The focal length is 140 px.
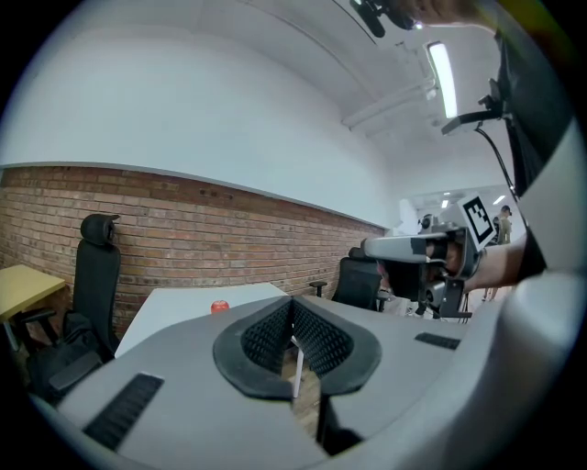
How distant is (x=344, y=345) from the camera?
0.191 ft

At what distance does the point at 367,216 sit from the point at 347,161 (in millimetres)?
832

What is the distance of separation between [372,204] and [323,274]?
145.6 cm

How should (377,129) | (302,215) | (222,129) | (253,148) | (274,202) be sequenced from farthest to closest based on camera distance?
(377,129)
(302,215)
(274,202)
(253,148)
(222,129)

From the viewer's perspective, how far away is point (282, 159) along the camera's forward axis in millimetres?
984

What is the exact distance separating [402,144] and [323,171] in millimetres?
2652

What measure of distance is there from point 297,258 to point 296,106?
150.7 centimetres

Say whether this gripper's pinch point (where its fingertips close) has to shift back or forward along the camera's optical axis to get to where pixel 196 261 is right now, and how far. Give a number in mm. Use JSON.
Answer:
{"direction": "forward", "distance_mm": 634}

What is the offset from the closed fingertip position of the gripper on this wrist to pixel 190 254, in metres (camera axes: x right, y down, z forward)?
(-0.628, 0.076, 0.611)

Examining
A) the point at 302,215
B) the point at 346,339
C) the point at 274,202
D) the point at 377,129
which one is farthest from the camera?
the point at 377,129

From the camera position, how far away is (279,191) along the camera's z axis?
3.173ft

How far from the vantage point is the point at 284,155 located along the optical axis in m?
1.000

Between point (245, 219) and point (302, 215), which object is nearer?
point (245, 219)

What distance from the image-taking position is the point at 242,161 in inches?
31.27

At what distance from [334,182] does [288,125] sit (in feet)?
2.368

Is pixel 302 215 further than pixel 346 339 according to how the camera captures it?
Yes

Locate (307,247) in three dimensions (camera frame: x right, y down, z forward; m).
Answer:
(0.143, 0.134, 1.313)

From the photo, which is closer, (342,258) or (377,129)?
(342,258)

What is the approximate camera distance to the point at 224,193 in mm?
853

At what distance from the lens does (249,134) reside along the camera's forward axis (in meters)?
0.815

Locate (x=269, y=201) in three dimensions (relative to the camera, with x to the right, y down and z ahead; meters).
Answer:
(-0.186, -0.251, 1.062)

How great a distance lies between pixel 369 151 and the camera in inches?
84.32

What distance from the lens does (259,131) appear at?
85.8 cm

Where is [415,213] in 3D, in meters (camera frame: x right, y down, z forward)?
(3.491, -0.567, 3.138)

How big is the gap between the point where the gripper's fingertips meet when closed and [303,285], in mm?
1249

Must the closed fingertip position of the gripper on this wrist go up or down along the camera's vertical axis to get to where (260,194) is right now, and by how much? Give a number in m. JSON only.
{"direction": "up", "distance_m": 0.333}
